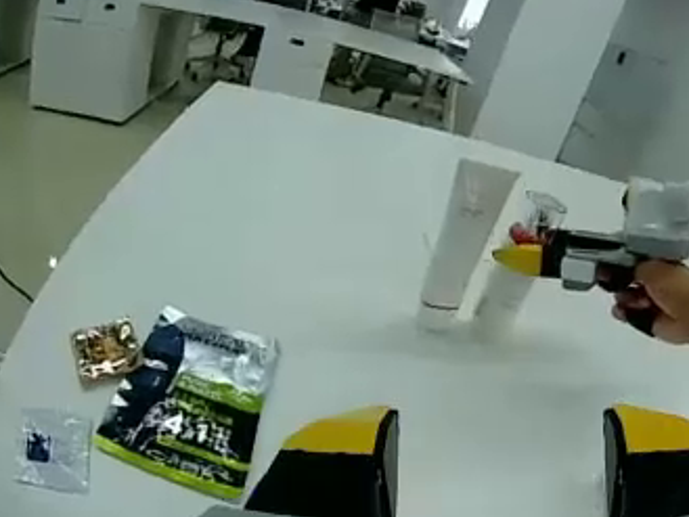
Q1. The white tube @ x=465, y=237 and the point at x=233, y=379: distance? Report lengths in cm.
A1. 24.4 centimeters

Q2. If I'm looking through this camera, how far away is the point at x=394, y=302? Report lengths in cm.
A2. 48.2 centimeters

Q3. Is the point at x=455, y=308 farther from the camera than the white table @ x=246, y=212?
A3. no

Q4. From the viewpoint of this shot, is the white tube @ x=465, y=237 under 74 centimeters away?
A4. yes

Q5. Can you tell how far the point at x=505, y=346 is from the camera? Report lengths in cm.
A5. 45.1 centimeters

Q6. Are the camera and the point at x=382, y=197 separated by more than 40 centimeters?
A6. yes

